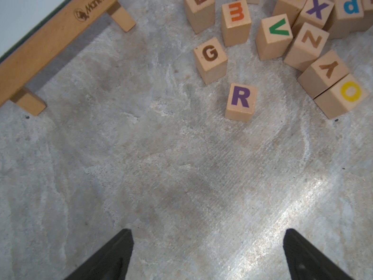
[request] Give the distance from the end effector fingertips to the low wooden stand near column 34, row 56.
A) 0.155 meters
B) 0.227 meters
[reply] B)
